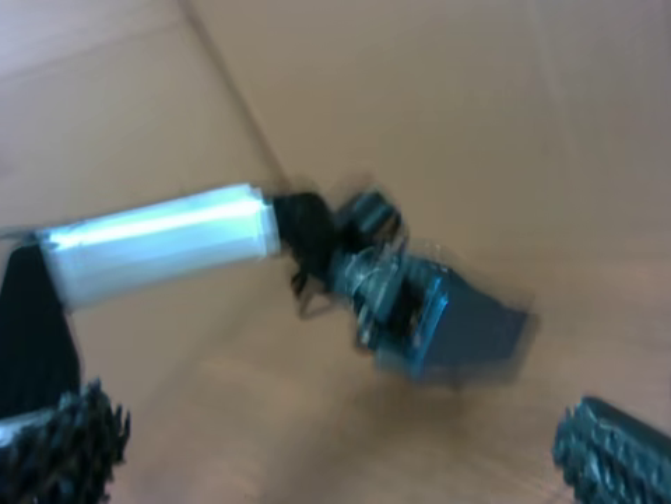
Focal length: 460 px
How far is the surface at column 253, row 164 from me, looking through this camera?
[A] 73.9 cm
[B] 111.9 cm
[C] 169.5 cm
B

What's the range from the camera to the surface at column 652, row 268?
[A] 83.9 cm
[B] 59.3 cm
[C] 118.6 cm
B

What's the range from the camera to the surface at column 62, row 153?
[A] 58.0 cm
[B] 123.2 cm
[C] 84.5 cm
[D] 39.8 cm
C

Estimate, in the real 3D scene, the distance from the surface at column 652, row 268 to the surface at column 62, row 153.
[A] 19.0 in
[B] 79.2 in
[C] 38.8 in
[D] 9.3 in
C

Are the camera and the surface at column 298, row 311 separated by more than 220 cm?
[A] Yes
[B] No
B

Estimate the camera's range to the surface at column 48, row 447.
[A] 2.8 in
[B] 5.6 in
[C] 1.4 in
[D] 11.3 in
A

